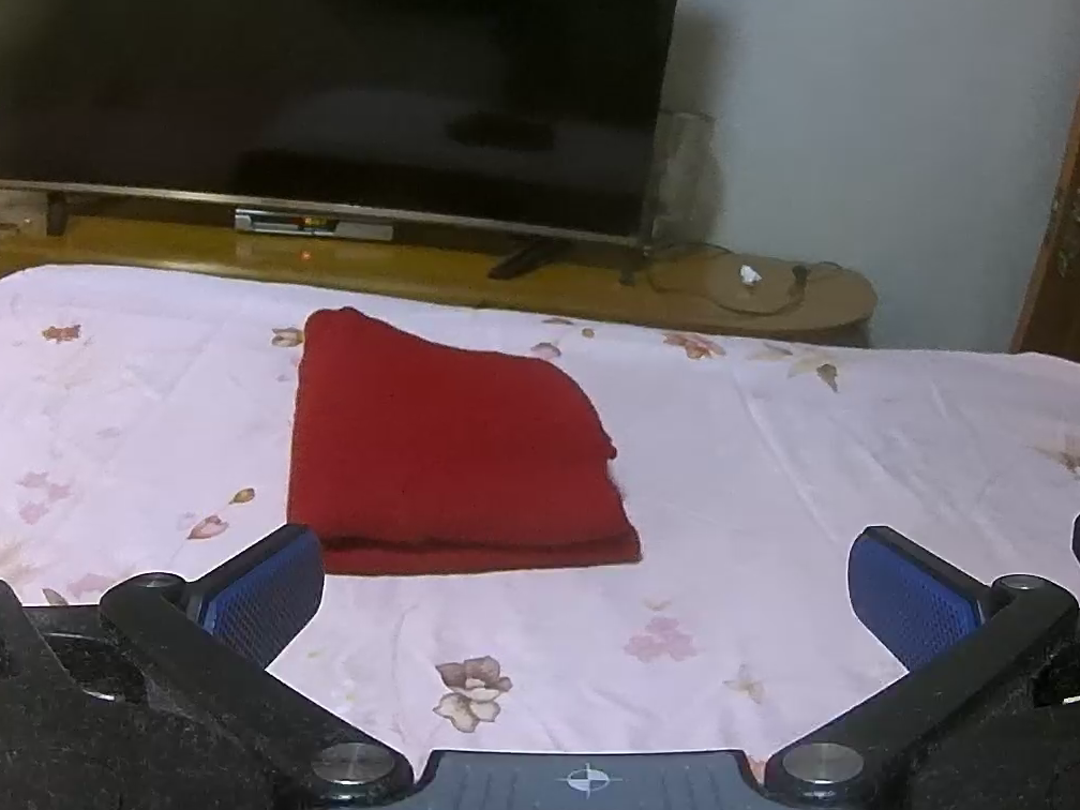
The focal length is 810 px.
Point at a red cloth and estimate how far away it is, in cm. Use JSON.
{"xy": [430, 458], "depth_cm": 53.4}
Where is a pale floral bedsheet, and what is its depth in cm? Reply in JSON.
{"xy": [73, 429], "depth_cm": 52.3}
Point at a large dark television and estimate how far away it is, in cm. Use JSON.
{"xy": [317, 2], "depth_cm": 113.2}
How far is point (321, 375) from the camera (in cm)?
61.3
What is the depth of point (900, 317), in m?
1.716
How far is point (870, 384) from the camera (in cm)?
86.3
